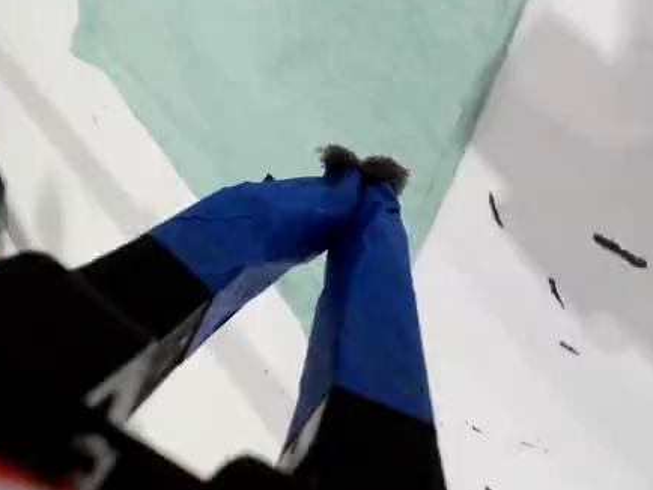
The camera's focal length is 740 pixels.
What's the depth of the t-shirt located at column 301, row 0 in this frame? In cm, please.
Somewhere near 26.4 centimeters.
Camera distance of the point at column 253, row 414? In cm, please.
I'd estimate 37.0 centimeters.
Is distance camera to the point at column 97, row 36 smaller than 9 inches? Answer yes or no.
No
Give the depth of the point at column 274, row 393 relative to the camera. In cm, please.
Close to 34.8 centimeters.
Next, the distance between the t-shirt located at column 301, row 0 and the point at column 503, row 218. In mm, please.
It comes to 111 millimeters.
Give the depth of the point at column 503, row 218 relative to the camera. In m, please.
Maybe 0.218 meters.
